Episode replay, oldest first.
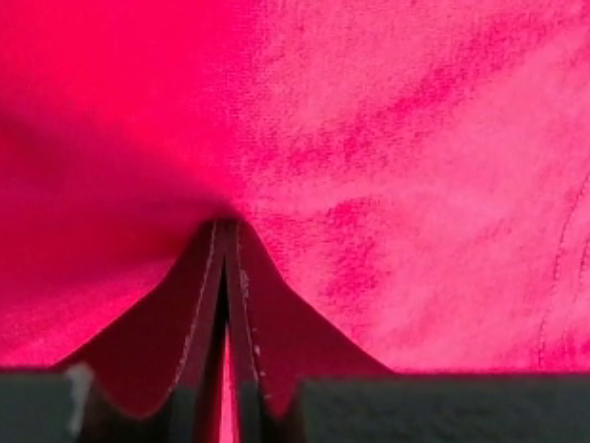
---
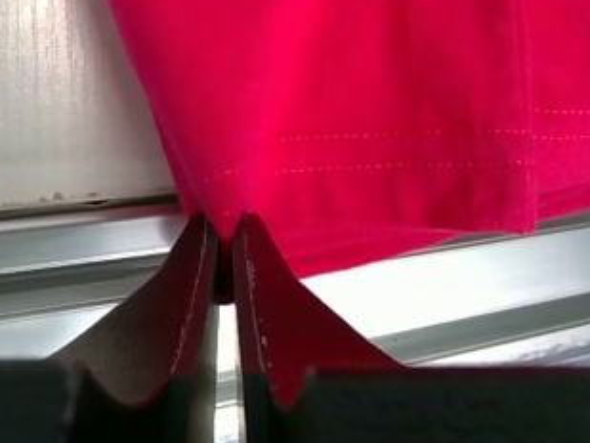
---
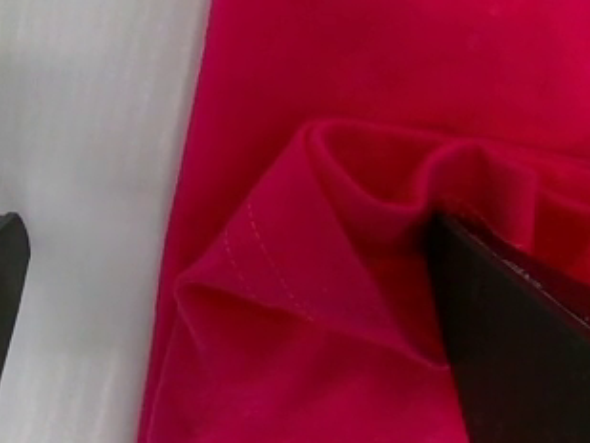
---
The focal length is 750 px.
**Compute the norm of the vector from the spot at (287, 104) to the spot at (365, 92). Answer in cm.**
Approx. 1.5cm

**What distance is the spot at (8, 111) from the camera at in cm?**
Approx. 14.0cm

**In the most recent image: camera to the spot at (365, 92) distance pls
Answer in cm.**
Approx. 14.0cm

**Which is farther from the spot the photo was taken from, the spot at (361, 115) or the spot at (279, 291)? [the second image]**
The spot at (361, 115)

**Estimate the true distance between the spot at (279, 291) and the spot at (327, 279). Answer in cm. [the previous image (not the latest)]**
Approx. 8.1cm

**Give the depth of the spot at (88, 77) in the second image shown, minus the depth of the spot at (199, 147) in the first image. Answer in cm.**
2.3cm

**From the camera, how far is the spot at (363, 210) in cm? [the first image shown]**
Approx. 14.8cm

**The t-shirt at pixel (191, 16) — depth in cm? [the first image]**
Approx. 11.6cm

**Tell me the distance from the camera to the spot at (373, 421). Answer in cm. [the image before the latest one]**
Approx. 3.3cm

